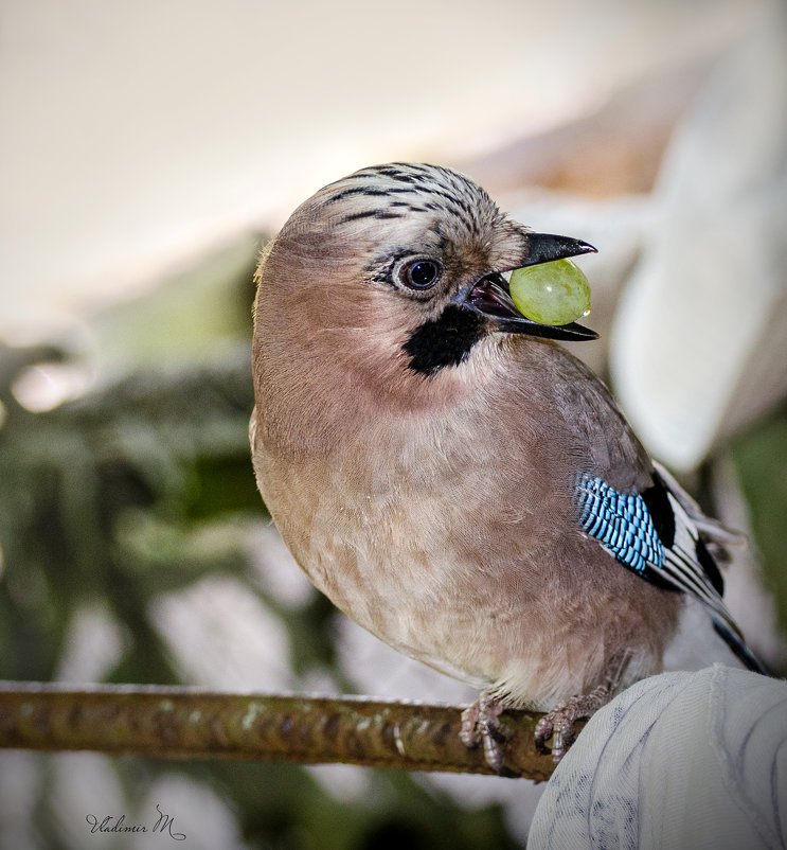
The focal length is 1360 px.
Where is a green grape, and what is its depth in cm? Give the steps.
Position in the image: (551, 291)
Endpoints: (508, 287), (589, 296)
Size in the image = √((589 − 508)² + (296 − 287)²) = 81 px
True size ≈ 1.7 cm
Depth = focal length × true size / size in the image = 1360 × 1.7 / 81 = 28.5 cm
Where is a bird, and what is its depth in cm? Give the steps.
Position in the image: (465, 455)
Endpoints: (308, 200), (613, 692)
Size in the image = √((613 − 308)² + (692 − 200)²) = 579 px
True size ≈ 13.5 cm
Depth = focal length × true size / size in the image = 1360 × 13.5 / 579 = 31.7 cm
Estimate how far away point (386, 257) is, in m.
0.293
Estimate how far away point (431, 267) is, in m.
0.295
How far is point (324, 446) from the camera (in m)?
0.314
